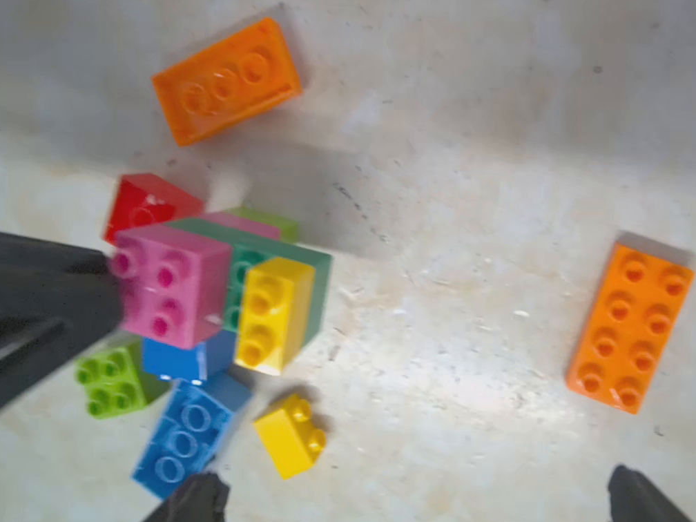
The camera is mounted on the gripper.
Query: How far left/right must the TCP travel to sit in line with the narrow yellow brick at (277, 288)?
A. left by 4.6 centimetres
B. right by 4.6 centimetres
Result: A. left by 4.6 centimetres
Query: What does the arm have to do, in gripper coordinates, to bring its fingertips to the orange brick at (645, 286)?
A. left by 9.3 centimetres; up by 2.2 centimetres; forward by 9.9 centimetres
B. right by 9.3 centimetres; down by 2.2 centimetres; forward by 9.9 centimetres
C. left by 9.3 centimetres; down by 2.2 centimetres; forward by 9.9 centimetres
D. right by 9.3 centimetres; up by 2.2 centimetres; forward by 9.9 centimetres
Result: B. right by 9.3 centimetres; down by 2.2 centimetres; forward by 9.9 centimetres
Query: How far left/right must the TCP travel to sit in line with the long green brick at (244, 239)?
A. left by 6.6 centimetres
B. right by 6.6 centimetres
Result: A. left by 6.6 centimetres
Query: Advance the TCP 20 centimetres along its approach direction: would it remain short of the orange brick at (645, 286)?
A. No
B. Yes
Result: A. No
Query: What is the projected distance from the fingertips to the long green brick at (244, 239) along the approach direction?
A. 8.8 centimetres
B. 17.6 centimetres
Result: A. 8.8 centimetres
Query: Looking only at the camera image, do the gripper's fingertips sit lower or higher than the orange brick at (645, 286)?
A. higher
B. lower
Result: B. lower
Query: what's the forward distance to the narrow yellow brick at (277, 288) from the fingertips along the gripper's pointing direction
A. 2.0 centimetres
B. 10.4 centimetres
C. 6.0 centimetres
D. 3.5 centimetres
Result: C. 6.0 centimetres
